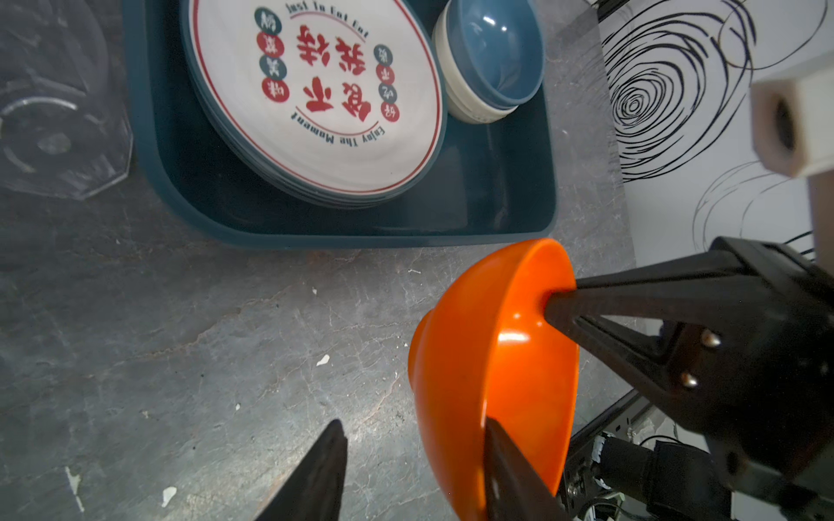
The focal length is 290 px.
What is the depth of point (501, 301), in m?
0.094
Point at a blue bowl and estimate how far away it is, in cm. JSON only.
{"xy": [496, 42], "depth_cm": 31.1}
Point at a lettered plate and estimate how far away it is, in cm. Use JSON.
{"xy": [317, 78], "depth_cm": 23.4}
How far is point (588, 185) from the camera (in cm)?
51.6
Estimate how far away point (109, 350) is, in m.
0.176
